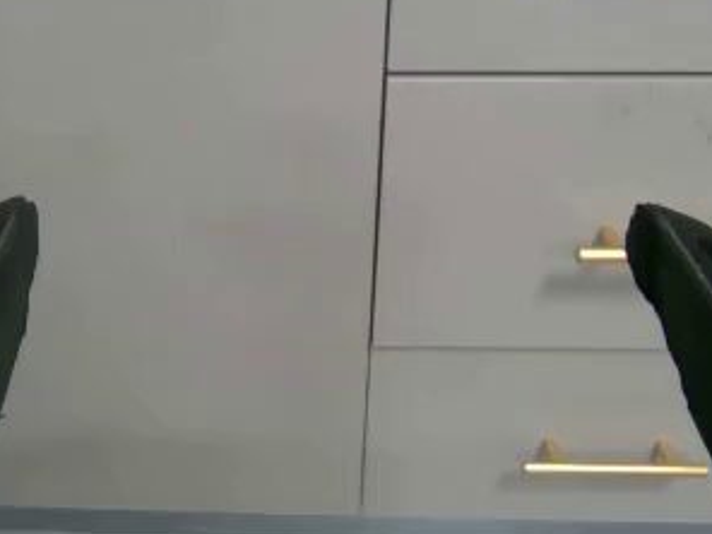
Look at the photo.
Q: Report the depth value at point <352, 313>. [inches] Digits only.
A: 25.2
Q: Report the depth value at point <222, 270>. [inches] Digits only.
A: 23.7
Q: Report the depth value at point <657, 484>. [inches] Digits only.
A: 32.5
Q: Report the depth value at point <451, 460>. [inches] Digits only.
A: 30.8
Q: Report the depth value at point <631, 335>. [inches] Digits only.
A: 26.6
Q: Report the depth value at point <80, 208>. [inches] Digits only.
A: 21.8
